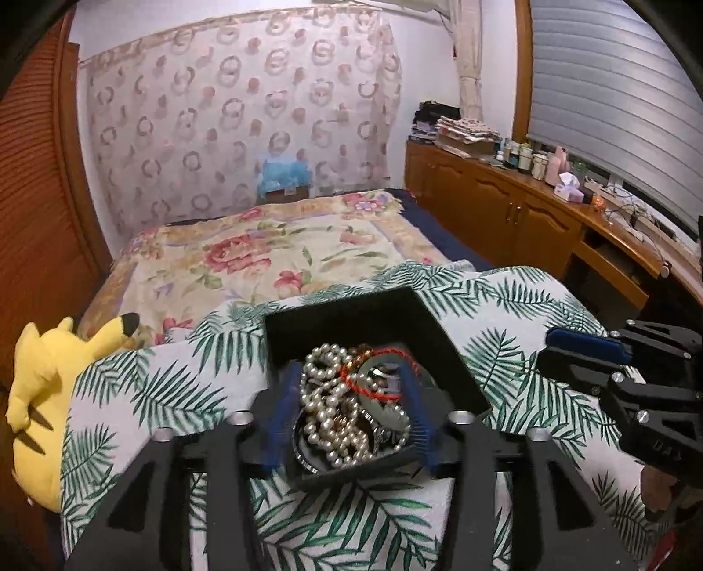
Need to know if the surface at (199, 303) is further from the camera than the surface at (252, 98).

No

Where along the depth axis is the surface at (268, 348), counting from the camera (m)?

Approximately 0.181 m

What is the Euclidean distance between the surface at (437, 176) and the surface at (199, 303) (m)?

Approximately 1.696 m

